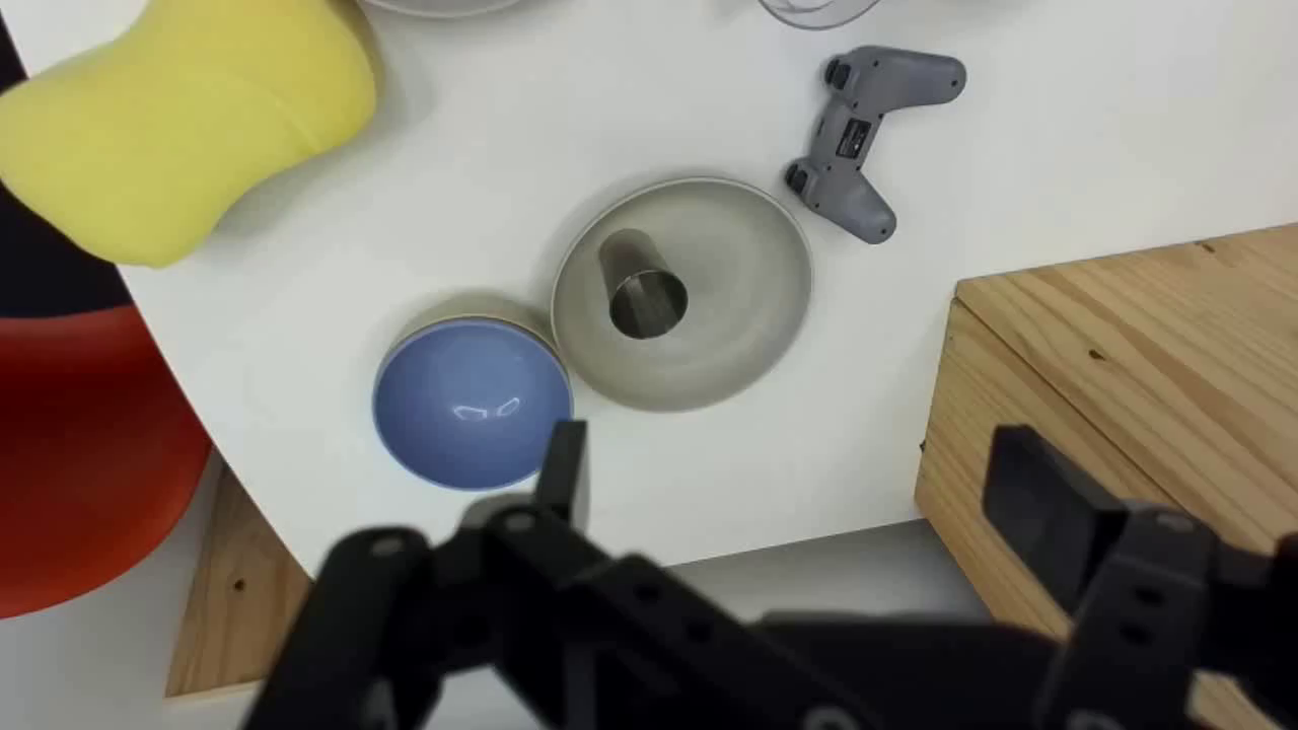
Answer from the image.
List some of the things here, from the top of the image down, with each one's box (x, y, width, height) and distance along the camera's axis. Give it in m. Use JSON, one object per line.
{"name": "yellow sponge", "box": [0, 0, 378, 267], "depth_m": 0.436}
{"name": "gray game controller", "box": [785, 46, 181, 197], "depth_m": 0.544}
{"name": "gray plate", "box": [551, 177, 262, 235], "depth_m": 0.642}
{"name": "metal cup", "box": [598, 229, 91, 111], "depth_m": 0.545}
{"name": "red chair", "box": [0, 306, 211, 311], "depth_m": 0.790}
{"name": "blue bowl", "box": [373, 316, 200, 174], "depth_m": 0.624}

